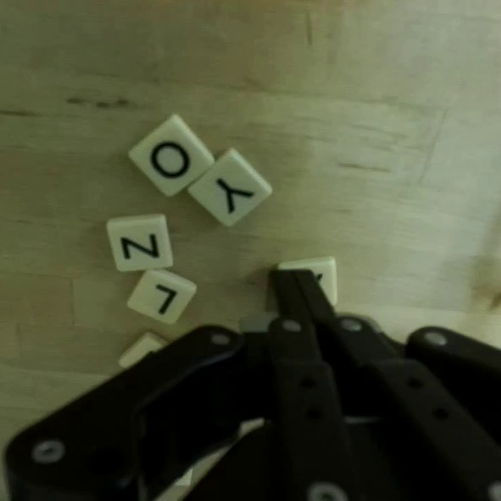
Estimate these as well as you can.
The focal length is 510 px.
Verify: width of the tile near column 231, row 190 > 4 centimetres? Answer yes or no.
no

